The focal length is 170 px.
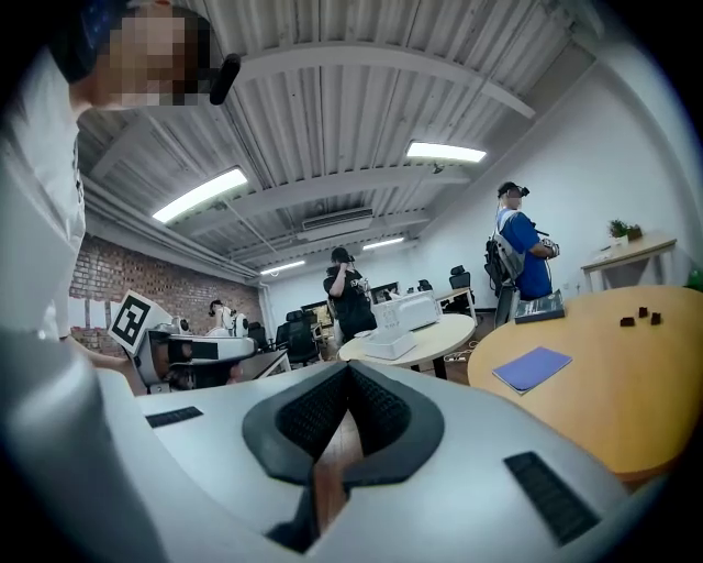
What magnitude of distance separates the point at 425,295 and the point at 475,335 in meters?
1.970

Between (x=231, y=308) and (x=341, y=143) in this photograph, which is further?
(x=231, y=308)

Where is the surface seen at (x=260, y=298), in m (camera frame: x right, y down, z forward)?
(-2.781, 0.638, 4.842)

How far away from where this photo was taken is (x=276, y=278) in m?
4.858

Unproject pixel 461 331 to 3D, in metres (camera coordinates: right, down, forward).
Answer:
(0.647, 0.306, 0.825)

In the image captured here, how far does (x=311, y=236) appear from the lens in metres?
3.441

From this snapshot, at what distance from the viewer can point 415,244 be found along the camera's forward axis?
5188mm

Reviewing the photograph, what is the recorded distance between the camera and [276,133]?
1.414 m

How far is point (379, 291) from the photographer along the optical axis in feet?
18.559

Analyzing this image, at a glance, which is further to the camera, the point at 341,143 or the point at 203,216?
the point at 203,216

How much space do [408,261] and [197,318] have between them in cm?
586.4

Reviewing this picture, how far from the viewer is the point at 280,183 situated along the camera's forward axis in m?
2.182

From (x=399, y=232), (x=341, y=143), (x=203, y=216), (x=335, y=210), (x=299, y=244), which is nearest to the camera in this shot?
(x=341, y=143)

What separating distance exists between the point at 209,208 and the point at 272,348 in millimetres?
3373

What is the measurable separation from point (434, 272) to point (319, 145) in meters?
4.437

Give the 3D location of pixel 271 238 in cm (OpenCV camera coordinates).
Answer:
(-179.3, -93.1, 358.5)

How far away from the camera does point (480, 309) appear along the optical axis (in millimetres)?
3199

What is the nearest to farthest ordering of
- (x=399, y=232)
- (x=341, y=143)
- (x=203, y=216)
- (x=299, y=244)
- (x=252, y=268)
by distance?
(x=341, y=143)
(x=203, y=216)
(x=299, y=244)
(x=252, y=268)
(x=399, y=232)

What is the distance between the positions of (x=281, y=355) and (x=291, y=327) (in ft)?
5.360

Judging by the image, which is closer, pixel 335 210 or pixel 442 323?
pixel 442 323

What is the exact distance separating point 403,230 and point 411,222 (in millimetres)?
916

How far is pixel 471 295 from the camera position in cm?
297.9

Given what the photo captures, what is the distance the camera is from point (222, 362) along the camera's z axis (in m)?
0.163
